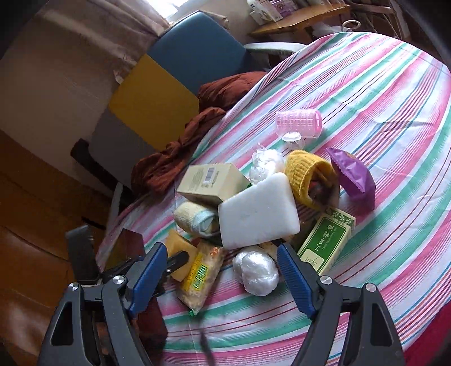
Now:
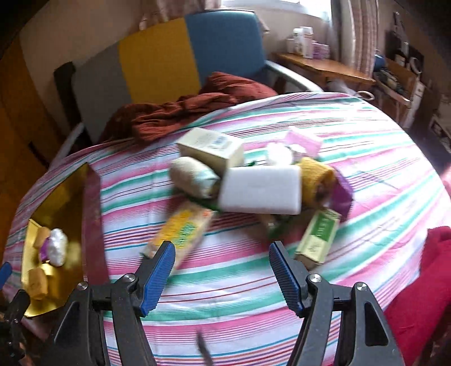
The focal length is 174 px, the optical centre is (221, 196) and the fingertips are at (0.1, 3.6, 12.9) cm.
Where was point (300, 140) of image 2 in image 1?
[292, 124]
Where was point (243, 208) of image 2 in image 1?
[240, 244]
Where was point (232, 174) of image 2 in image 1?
[222, 210]
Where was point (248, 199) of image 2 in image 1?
[242, 232]
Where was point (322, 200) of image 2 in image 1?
[329, 197]
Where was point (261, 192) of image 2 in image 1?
[252, 221]
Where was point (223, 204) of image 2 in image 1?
[224, 243]
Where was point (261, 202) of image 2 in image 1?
[254, 233]
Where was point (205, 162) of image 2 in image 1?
[203, 200]
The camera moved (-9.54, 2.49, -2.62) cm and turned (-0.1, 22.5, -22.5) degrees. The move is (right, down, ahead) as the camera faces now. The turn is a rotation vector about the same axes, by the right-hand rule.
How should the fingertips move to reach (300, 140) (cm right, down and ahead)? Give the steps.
In image 1: (292, 124)
Lens distortion: large, but it mostly cancels out here
Corrected for the turn = (292, 124) rotated by (0.1, -22.5, 22.5) degrees = (241, 148)
Disparity in x = 241 - 300 = -59 px
Pixels from centre = 241 - 221 = 20 px
Depth = (focal length × move right - pixels from centre × move ahead) / disparity = (174 × (-9.54) - 20 × (-2.62)) / (-59) = (-1659.96 - (-52.4)) / (-59) = -1607.56 / (-59) = 27.2 cm
Right of the camera ≈ 13.8 cm
Down from the camera ≈ -10.0 cm
From the fingertips = (right, down, depth) - fingertips = (13.8, -10.0, 27.2) - (0.1, 3.6, 12.9) = (13.7, -13.6, 14.3) cm
Between the fingers? no
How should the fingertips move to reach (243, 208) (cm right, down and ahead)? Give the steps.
In image 1: (240, 244)
Lens distortion: small
Corrected for the turn = (240, 244) rotated by (0.1, -22.5, 22.5) degrees = (151, 236)
Disparity in x = 151 - 243 = -92 px
Pixels from centre = 151 - 221 = -70 px
Depth = (focal length × move right - pixels from centre × move ahead) / disparity = (174 × (-9.54) - (-70) × (-2.62)) / (-92) = (-1659.96 - 183.4) / (-92) = -1843.36 / (-92) = 20.0 cm
Right of the camera = (x - centre x) × depth / focal length = (243 - 221) × 20.0 / 174 = 2.5 cm
Down from the camera = (y - centre y) × depth / focal length = (208 - 196) × 20.0 / 174 = 1.4 cm
From the fingertips = (right, down, depth) - fingertips = (2.5, 1.4, 20.0) - (0.1, 3.6, 12.9) = (2.4, -2.2, 7.1) cm
Between the fingers? no
